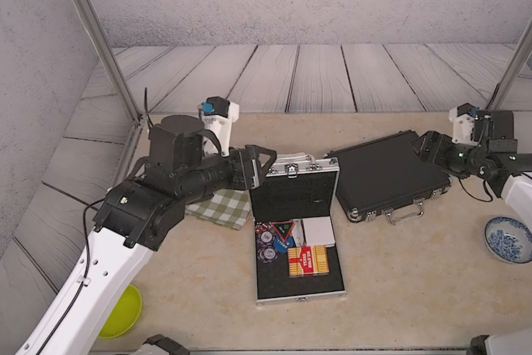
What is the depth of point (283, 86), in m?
1.186
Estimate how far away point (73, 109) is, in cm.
94.3
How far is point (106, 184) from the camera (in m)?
1.104
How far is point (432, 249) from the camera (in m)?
0.938
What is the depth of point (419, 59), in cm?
112.0
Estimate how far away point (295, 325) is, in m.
0.824
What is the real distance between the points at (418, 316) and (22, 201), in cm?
87.2
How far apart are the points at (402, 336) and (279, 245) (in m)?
0.336
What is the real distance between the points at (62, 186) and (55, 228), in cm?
9.6
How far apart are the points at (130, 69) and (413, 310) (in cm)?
101.4
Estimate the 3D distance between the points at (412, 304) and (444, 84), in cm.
68.4
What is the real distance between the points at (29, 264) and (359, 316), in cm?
70.8
